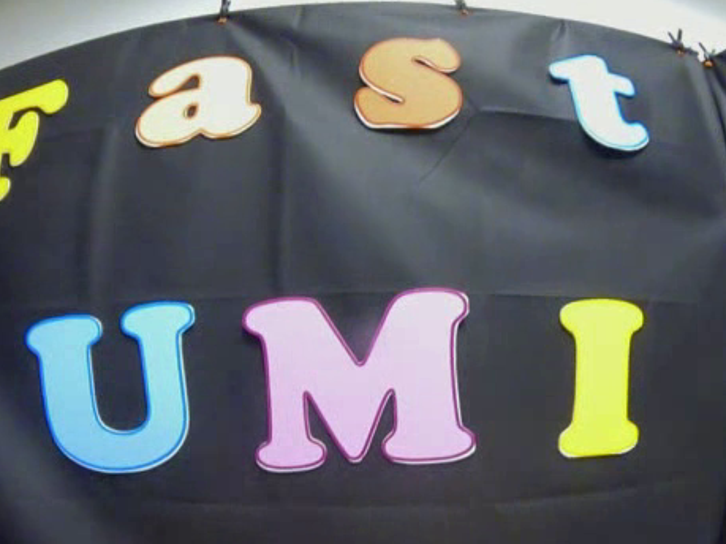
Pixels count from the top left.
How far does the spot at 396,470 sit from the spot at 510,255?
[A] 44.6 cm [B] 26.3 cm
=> A
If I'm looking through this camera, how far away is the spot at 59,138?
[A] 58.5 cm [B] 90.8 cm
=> B
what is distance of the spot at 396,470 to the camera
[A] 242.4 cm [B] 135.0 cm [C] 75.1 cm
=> C
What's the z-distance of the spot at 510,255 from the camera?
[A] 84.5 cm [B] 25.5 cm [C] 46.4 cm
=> A
